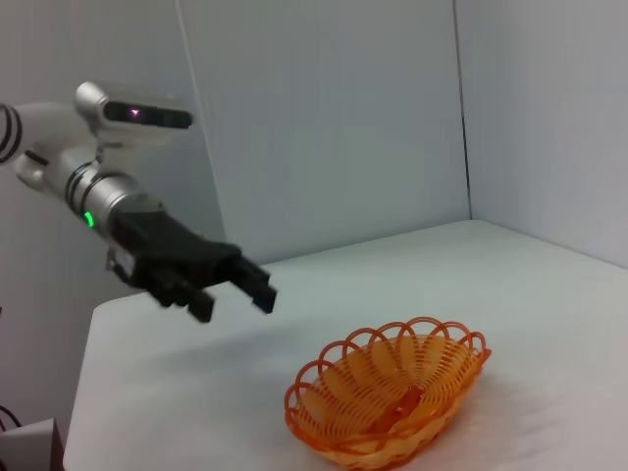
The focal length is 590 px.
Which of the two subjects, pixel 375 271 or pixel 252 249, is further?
pixel 252 249

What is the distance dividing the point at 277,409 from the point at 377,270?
1.094 feet

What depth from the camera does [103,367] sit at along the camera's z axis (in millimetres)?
616

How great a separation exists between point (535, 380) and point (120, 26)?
0.958 metres

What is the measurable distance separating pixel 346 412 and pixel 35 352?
3.158 feet

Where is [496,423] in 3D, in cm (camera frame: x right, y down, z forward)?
(12.5, 13.2, 42.5)

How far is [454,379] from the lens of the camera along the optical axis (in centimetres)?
42.9

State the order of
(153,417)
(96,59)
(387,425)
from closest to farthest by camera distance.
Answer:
(387,425), (153,417), (96,59)

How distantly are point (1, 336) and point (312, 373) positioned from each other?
891mm

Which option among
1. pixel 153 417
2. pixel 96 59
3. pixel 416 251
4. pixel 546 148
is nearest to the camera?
pixel 153 417

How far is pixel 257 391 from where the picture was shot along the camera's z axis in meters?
0.520

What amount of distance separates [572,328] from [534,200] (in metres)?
0.293

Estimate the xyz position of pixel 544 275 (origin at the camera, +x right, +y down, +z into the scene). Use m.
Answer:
(0.255, 0.044, 0.682)

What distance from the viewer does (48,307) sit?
3.891 ft

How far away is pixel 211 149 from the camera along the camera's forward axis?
2.794 ft

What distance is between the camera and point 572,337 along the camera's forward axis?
532 mm

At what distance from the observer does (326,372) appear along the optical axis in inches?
18.41

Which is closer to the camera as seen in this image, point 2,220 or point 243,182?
point 243,182

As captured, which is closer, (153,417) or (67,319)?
(153,417)

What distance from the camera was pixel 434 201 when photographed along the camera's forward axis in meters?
0.955

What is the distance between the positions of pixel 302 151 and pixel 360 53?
0.164 metres

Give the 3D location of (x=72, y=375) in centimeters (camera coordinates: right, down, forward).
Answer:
(-51.0, 28.4, 123.3)

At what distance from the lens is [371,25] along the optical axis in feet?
2.821
